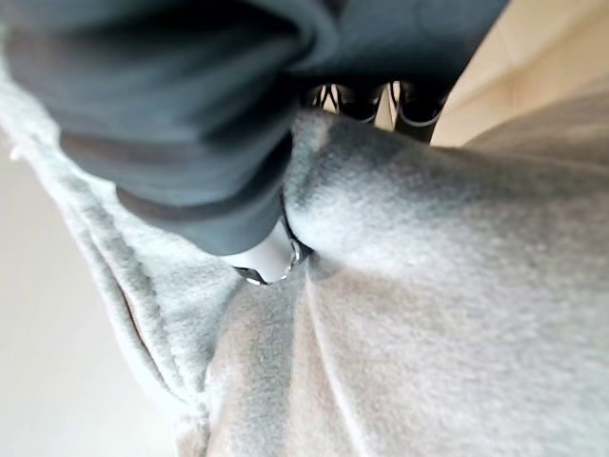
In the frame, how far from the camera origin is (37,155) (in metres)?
0.084

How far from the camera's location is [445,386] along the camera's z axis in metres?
0.070

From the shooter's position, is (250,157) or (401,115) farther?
(401,115)

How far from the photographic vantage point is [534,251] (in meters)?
0.064

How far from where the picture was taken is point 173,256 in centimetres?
9.2

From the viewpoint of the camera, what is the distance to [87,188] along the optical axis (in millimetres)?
73

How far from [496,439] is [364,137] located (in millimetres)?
76

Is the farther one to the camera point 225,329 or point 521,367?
point 225,329

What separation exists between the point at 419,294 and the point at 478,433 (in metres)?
0.032

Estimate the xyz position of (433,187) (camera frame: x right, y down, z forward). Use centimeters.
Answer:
(3.6, -1.5, 7.5)

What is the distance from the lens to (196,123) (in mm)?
50

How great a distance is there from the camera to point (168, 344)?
10.4cm

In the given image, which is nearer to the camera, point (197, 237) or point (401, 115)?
point (197, 237)

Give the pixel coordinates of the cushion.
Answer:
(427, 314)

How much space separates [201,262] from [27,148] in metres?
0.057

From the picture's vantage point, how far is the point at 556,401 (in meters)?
0.058

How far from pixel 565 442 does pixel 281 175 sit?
81 millimetres

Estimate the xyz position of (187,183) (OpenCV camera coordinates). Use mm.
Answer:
(-20, -12, 59)
